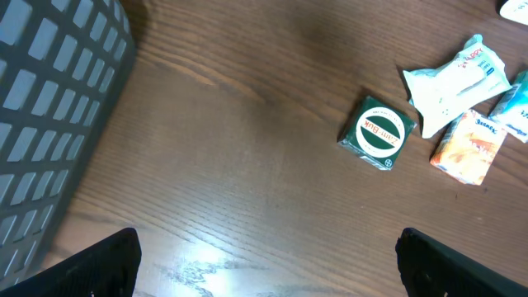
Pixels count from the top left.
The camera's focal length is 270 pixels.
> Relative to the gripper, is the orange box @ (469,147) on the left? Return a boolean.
false
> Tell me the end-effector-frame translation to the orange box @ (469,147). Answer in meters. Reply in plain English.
In the tool frame, the offset from the fingertips to the orange box @ (469,147) is 0.228 meters right, 0.057 meters down and 0.198 meters forward.
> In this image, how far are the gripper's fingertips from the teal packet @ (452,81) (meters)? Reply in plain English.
Straight-line range from the fingertips to the teal packet @ (452,81): 0.315 meters.
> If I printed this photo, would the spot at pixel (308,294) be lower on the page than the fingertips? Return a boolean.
True.
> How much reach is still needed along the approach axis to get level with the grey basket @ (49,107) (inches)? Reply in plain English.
Only counting the approach direction, the grey basket @ (49,107) is forward of the fingertip plane by 4.7 inches.
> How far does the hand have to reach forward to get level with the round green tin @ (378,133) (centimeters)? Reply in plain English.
The forward offset of the round green tin @ (378,133) from the gripper's fingertips along the gripper's pointing direction is 20.4 centimeters.
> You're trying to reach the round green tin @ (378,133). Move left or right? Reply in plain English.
To center on the round green tin @ (378,133), the arm must translate right.
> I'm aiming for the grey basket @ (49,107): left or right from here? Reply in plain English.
For alignment with the grey basket @ (49,107), the direction of travel is left.
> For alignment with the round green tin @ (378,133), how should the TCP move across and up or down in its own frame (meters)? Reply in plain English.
The in-plane displacement from the gripper axis to the round green tin @ (378,133) amounts to 0.125 meters right and 0.042 meters down.
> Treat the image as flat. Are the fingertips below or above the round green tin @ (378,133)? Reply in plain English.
The fingertips appear below the round green tin @ (378,133) in the image.
